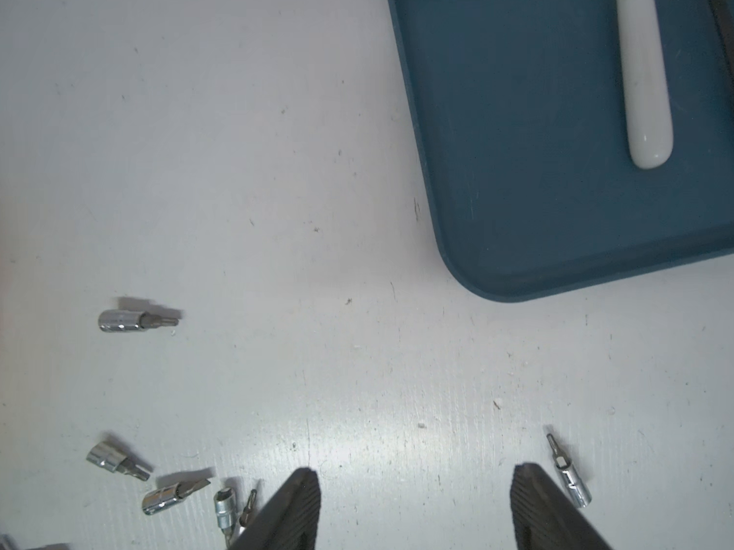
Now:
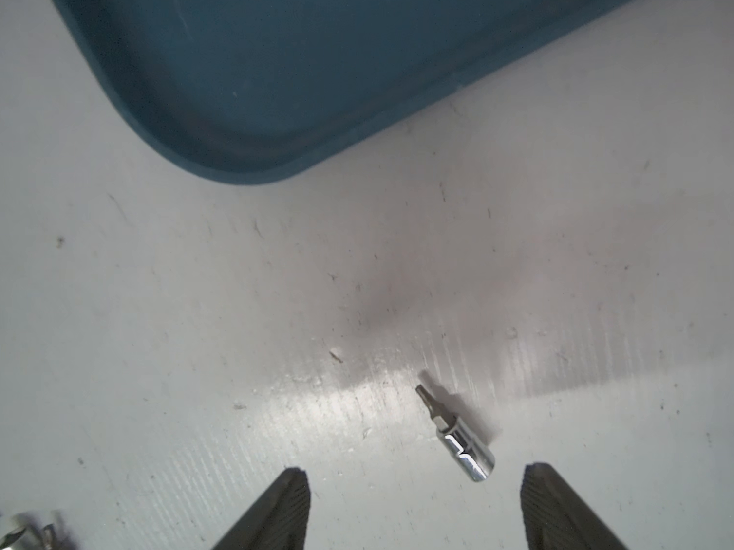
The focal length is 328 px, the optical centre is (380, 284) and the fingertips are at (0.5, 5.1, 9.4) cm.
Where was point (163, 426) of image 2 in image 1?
[363, 430]
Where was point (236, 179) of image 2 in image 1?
[485, 296]
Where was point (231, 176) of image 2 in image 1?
[482, 293]
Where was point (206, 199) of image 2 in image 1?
[447, 296]
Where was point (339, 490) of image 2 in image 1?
[471, 501]
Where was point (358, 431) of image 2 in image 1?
[497, 459]
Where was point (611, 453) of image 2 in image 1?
[665, 506]
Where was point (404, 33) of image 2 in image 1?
[582, 239]
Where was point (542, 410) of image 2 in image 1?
[623, 466]
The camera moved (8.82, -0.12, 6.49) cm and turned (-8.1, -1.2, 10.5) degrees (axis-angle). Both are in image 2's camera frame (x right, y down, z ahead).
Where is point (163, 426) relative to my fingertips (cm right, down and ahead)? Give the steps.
Same point in image 1: (363, 430)
Lens distortion: small
Corrected for the turn = (363, 430) rotated by (8.1, 1.2, -10.5) degrees = (392, 378)
Parallax in x = 392 - 163 = 229 px
Pixels from centre = 392 - 380 = 12 px
Depth = (focal length * move right - pixels from centre * move ahead) / parallax = (328 * 8.82 - 12 * 6.49) / 229 = (2892.96 - 77.88) / 229 = 2815.08 / 229 = 12.3 cm
Right of the camera ≈ -8.2 cm
Down from the camera ≈ 5.0 cm
From the fingertips = (right, down, depth) - fingertips = (-8.2, 5.0, 12.3) - (0.5, 5.1, 9.4) = (-8.7, -0.1, 2.9) cm
Between the fingers? no
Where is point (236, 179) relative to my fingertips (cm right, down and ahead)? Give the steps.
Same point in image 1: (485, 296)
Lens distortion: small
Corrected for the turn = (485, 296) rotated by (8.1, 1.2, -10.5) degrees = (490, 229)
Parallax in x = 490 - 236 = 254 px
Pixels from centre = 490 - 380 = 110 px
Depth = (focal length * move right - pixels from centre * move ahead) / parallax = (328 * 8.82 - 110 * 6.49) / 254 = (2892.96 - 713.9) / 254 = 2179.06 / 254 = 8.6 cm
Right of the camera ≈ -3.8 cm
Down from the camera ≈ -2.6 cm
From the fingertips = (right, down, depth) - fingertips = (-3.8, -2.6, 8.6) - (0.5, 5.1, 9.4) = (-4.3, -7.7, -0.8) cm
Between the fingers? no
